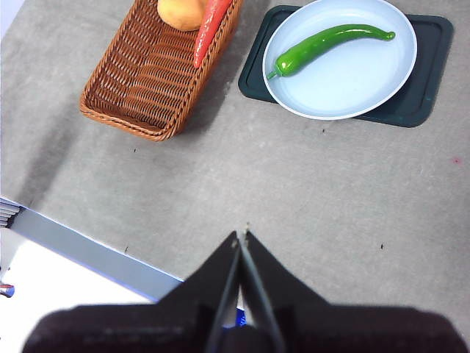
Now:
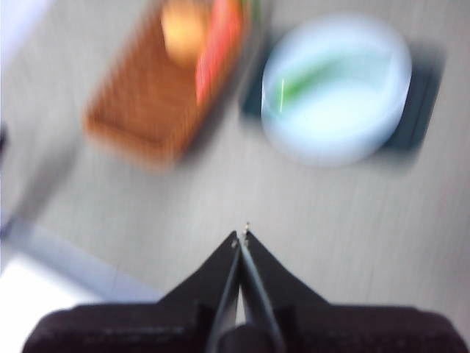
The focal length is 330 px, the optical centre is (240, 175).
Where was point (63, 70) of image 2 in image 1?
[57, 54]
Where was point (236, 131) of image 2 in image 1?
[238, 104]
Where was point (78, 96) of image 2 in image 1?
[74, 80]
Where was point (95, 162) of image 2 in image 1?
[96, 147]
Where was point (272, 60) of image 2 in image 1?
[272, 30]
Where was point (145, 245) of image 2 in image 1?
[151, 227]
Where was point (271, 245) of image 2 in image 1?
[279, 222]
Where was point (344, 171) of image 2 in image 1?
[351, 142]
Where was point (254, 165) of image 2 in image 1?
[258, 140]
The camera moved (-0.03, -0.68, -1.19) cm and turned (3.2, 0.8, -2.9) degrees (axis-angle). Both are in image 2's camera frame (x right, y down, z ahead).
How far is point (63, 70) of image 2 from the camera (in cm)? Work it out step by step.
Same point in image 1: (57, 54)
Lens distortion: small
With the camera's turn undone = (57, 54) rotated by (-3.2, -0.8, 2.9) degrees = (60, 65)
Parallax in y = 65 - 70 = -5 px, too small to triangulate
Estimated depth ≈ 70.4 cm
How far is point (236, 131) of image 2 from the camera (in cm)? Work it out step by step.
Same point in image 1: (238, 104)
Lens distortion: small
With the camera's turn undone = (238, 104) rotated by (-3.2, -0.8, 2.9) degrees = (237, 123)
Parallax in y = 123 - 131 = -8 px, too small to triangulate
Estimated depth ≈ 52.8 cm
